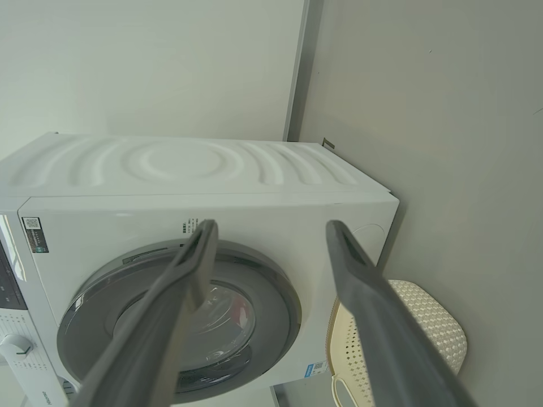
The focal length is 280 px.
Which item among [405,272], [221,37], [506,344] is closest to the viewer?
[506,344]

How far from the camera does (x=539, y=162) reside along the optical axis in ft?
1.241

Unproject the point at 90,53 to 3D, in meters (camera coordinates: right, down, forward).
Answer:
(-0.509, -0.422, 0.774)

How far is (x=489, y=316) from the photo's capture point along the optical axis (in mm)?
412

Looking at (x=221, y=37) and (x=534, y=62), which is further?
(x=221, y=37)

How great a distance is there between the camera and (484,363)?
1.338 feet

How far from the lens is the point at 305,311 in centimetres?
60.0

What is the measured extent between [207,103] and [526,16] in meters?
0.778

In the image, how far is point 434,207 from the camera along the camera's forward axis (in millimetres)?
535

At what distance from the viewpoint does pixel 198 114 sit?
0.928 metres

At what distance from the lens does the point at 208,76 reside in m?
0.895

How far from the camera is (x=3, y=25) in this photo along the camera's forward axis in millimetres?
682

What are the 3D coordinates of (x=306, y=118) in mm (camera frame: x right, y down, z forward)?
(133, -334, 1111)

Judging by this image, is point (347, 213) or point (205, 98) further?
point (205, 98)

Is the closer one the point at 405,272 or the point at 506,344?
the point at 506,344

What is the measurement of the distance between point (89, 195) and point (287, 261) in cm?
36.2

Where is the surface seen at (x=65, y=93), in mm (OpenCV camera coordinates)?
(-598, -320, 787)

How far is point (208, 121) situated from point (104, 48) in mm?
346

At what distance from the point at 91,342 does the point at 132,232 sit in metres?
0.225

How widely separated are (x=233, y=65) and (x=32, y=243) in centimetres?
75.5

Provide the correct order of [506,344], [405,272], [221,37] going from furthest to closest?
[221,37] > [405,272] > [506,344]

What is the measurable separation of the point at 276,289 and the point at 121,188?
333mm

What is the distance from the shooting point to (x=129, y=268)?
42.1 centimetres
